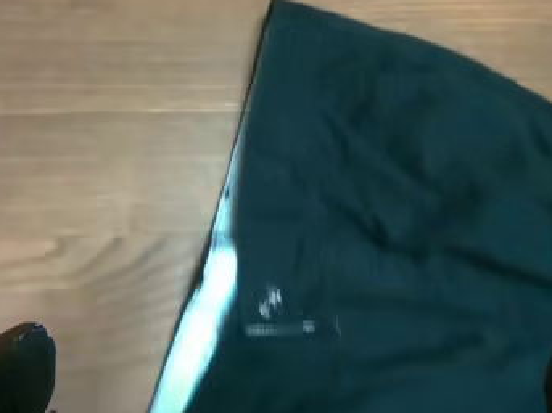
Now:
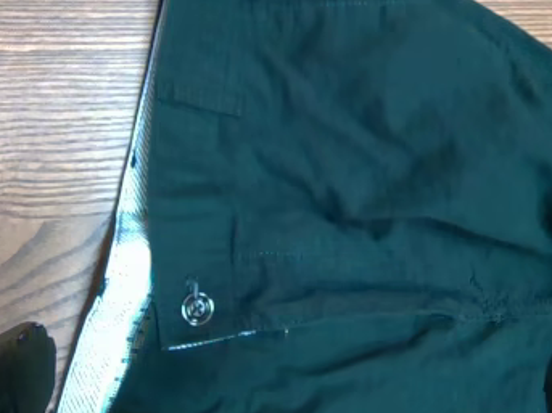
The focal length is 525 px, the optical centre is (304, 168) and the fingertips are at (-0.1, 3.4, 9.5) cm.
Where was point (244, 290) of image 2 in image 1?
[306, 295]
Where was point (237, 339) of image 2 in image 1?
[300, 336]
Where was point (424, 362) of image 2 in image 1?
[455, 370]
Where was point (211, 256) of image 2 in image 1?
[282, 267]
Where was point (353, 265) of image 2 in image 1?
[395, 282]
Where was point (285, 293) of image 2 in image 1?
[339, 300]
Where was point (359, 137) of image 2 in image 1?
[401, 181]
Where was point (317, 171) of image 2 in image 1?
[367, 206]
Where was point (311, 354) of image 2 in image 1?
[358, 353]
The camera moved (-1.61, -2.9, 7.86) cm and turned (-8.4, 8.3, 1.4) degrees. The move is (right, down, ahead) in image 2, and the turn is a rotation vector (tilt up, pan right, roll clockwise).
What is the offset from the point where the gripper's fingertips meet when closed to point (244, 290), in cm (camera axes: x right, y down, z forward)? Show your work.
In image 1: (306, 295)
Lens distortion: small
With the camera's turn undone = (306, 295) rotated by (8.4, -8.3, -1.4) degrees = (232, 217)
Parallax in y = 217 - 290 = -73 px
Pixels from centre = 217 - 168 = 49 px
Depth = (focal length * move down - pixels from centre * move ahead) / parallax = (525 * (-2.9) - 49 * 7.86) / (-73) = (-1522.5 - 385.14) / (-73) = -1907.64 / (-73) = 26.1 cm
Right of the camera = (x - centre x) * depth / focal length = (244 - 304) * 26.1 / 525 = -3.0 cm
Down from the camera = (y - centre y) * depth / focal length = (290 - 168) * 26.1 / 525 = 6.1 cm
From the fingertips = (right, down, depth) - fingertips = (-3.0, 6.1, 26.1) - (-0.1, 3.4, 9.5) = (-2.9, 2.7, 16.6) cm
If I closed now, would that point be between the fingertips? no
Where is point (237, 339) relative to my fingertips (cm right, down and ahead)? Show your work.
In image 1: (300, 336)
Lens distortion: small
With the camera's turn undone = (300, 336) rotated by (8.4, -8.3, -1.4) degrees = (228, 257)
Parallax in y = 257 - 339 = -82 px
Pixels from centre = 257 - 168 = 89 px
Depth = (focal length * move down - pixels from centre * move ahead) / parallax = (525 * (-2.9) - 89 * 7.86) / (-82) = (-1522.5 - 699.54) / (-82) = -2222.04 / (-82) = 27.1 cm
Right of the camera = (x - centre x) * depth / focal length = (237 - 304) * 27.1 / 525 = -3.5 cm
Down from the camera = (y - centre y) * depth / focal length = (339 - 168) * 27.1 / 525 = 8.8 cm
From the fingertips = (right, down, depth) - fingertips = (-3.5, 8.8, 27.1) - (-0.1, 3.4, 9.5) = (-3.4, 5.4, 17.6) cm
If I closed now, would that point be between the fingertips? no
